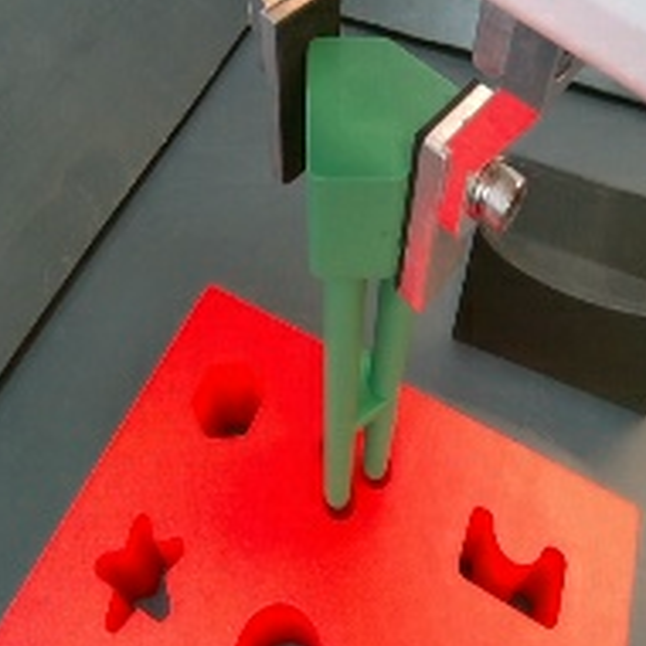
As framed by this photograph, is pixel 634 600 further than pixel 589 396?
No

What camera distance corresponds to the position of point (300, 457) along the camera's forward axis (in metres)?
0.247

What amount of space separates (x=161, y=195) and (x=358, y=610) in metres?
0.281

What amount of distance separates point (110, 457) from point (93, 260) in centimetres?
16.1

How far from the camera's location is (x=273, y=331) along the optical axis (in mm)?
281

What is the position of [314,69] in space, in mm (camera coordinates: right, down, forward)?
(-2, -48, 133)

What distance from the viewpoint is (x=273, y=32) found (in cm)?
12.7

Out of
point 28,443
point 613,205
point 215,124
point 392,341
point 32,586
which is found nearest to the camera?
point 392,341

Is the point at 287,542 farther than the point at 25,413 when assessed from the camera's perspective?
No

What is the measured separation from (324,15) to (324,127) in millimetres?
27

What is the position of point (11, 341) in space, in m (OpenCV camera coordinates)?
(-0.194, 0.009, 0.331)

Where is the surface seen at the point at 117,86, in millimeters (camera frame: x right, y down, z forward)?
(-155, -134, 399)

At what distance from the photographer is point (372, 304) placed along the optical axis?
355 mm

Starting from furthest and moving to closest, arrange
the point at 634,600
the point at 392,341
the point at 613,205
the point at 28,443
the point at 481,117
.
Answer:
1. the point at 613,205
2. the point at 28,443
3. the point at 634,600
4. the point at 392,341
5. the point at 481,117

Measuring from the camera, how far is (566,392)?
31.9 cm

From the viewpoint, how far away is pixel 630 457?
0.978 feet

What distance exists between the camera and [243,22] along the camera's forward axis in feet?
1.652

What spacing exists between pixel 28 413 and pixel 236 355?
14.2 centimetres

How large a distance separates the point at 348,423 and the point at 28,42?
313 millimetres

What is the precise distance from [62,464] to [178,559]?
0.345ft

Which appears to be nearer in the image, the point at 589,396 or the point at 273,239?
the point at 589,396

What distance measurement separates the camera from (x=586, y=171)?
0.408m

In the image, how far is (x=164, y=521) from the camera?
23.4 cm
